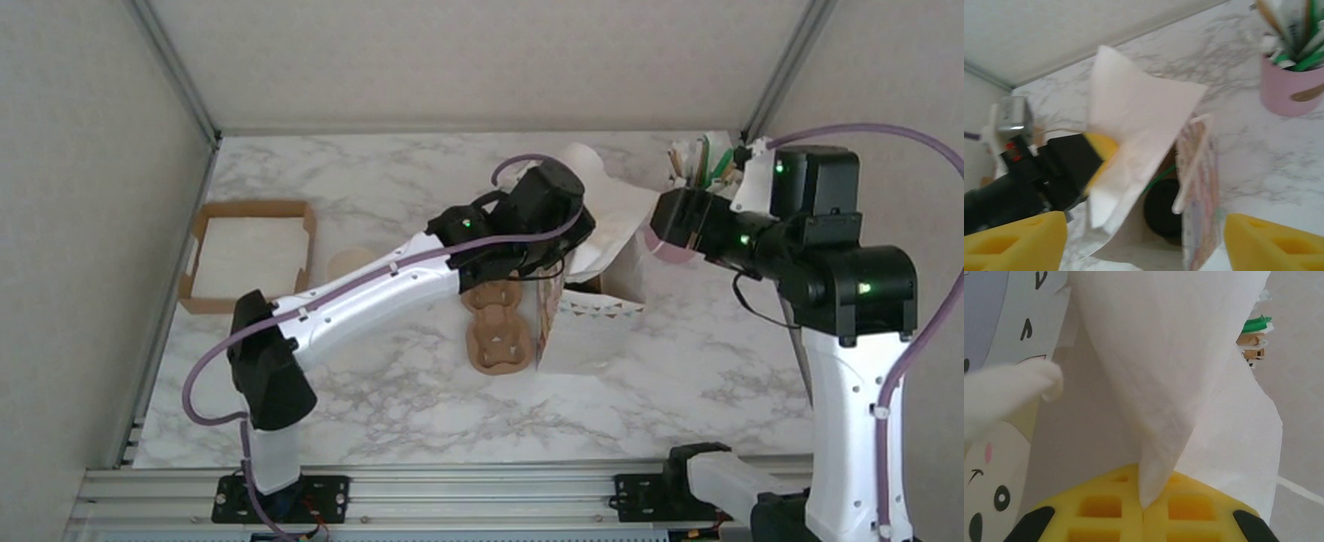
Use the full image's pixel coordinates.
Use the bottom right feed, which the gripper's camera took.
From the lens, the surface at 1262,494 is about 128 millimeters away.
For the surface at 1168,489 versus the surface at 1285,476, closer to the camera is the surface at 1168,489.
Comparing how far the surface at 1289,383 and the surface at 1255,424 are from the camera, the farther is the surface at 1289,383.
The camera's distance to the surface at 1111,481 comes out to 78 millimeters.
